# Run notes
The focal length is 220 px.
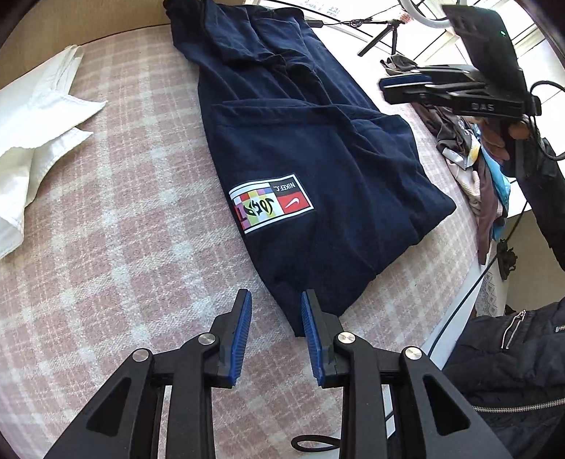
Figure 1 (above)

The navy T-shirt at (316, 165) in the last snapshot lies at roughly 179 mm from the camera.
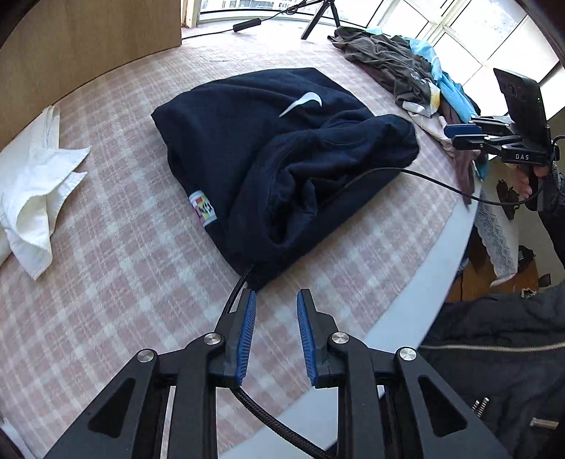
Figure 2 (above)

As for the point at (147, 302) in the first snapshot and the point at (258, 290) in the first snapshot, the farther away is the point at (258, 290) in the first snapshot.
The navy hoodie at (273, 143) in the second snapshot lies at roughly 175 mm from the camera.
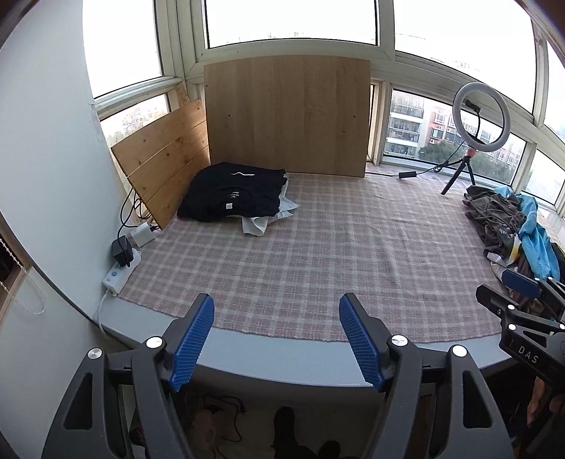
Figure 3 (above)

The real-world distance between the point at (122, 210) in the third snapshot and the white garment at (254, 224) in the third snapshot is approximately 329 mm.
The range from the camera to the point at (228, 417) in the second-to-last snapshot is 113 mm.
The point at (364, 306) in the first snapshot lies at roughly 174 mm from the camera.
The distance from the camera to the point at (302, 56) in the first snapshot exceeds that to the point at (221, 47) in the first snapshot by 53 mm.
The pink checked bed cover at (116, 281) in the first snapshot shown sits 108 mm from the camera.
